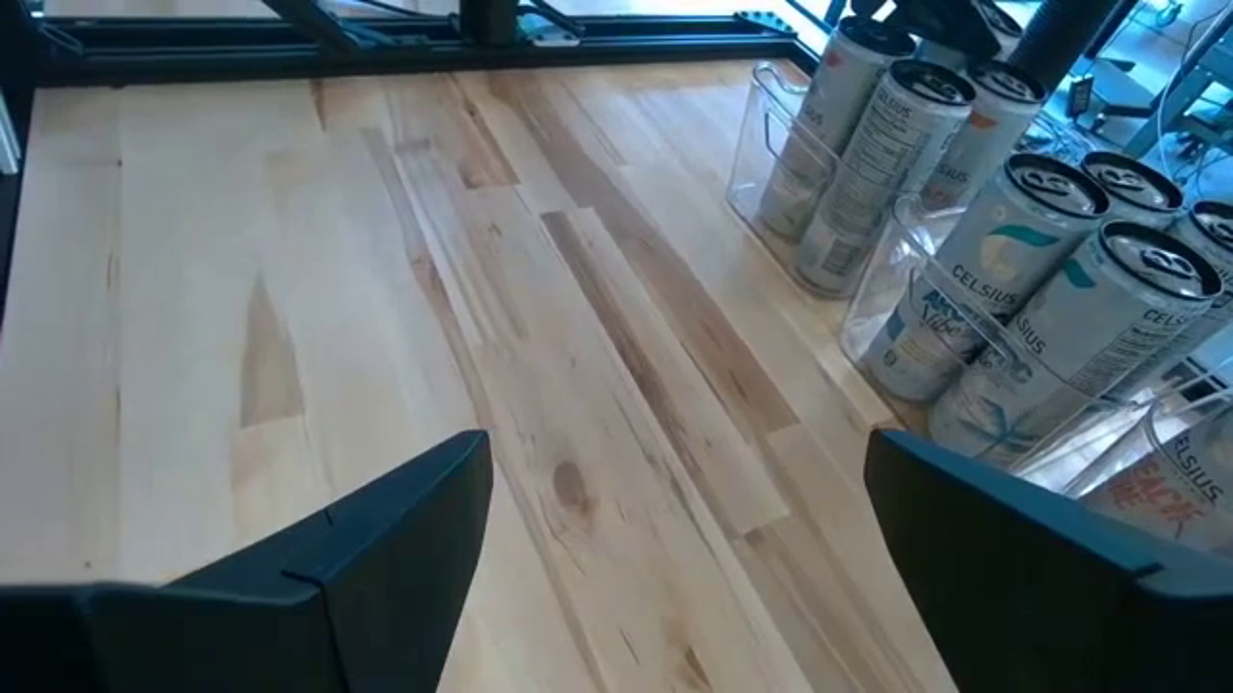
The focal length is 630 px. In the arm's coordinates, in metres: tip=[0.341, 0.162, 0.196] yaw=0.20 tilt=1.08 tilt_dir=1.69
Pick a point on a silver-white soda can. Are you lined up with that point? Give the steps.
Silver-white soda can: pixel (1008, 102)
Where the gripper would land if it went straight down: below the picture
Error right in the picture ≈ 0.239 m
Error up in the picture ≈ 0.317 m
Picture right, in the arm's axes = (cos(yaw), sin(yaw)) = (cos(0.20), sin(0.20)) = (0.980, 0.199)
Picture up, in the arm's axes = (-sin(yaw), cos(yaw)) = (-0.199, 0.980)
Move = error right · picture right + error up · picture up = 0.239 · (0.980, 0.199) + 0.317 · (-0.199, 0.980) = (0.171, 0.358) m
Goal = tip + move = (0.341, 0.162) + (0.171, 0.358) = (0.512, 0.520) m
Length of the move = √(0.171² + 0.358²) = 0.397 m
Lined up (within 0.02 m)? 0.397 ≥ 0.02, so no
